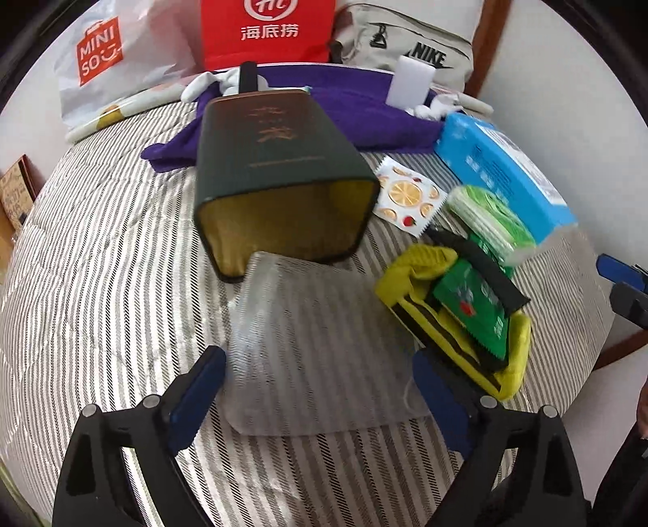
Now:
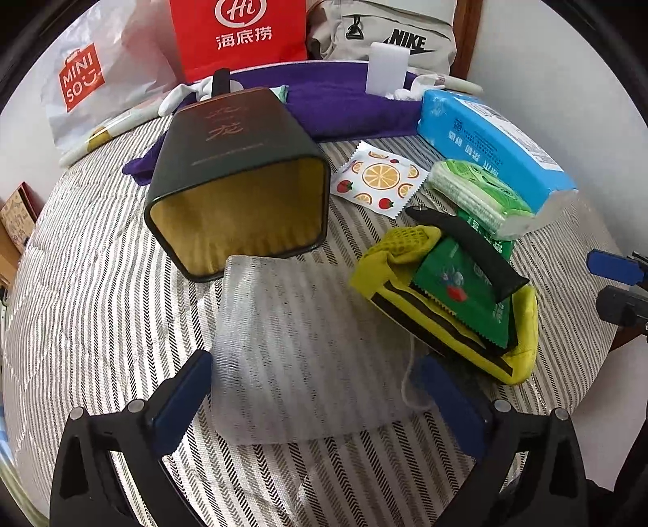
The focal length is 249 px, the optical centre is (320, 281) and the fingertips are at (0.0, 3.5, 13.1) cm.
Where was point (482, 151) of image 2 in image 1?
[496, 179]
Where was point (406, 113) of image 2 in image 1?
[429, 133]
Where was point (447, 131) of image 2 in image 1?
[465, 155]
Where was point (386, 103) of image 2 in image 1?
[411, 122]
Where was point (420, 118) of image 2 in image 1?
[440, 138]
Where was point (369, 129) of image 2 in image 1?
[393, 144]
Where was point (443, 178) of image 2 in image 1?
[462, 204]
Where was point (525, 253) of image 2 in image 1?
[524, 278]
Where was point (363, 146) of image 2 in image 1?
[387, 161]
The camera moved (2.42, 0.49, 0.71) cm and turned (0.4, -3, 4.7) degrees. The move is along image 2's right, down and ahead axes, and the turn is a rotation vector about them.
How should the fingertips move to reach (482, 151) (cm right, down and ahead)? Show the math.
In image 1: (496, 179)
Lens distortion: too large to triangulate
Depth by eye ~ 15.1 cm
Right of the camera ~ 13.2 cm
Down from the camera ~ -10.7 cm
Offset = (right, down, depth) - fingertips = (13.2, -10.7, 15.1) - (0.0, 3.5, 13.1) = (13.2, -14.2, 2.0) cm
If I closed now, would that point be between the fingertips? no
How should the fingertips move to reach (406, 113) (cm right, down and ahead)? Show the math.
In image 1: (429, 133)
Lens distortion: too large to triangulate
Depth by eye ~ 19.5 cm
Right of the camera ~ 8.5 cm
Down from the camera ~ -16.7 cm
Offset = (right, down, depth) - fingertips = (8.5, -16.7, 19.5) - (0.0, 3.5, 13.1) = (8.5, -20.2, 6.4) cm
If I closed now, would that point be between the fingertips? no
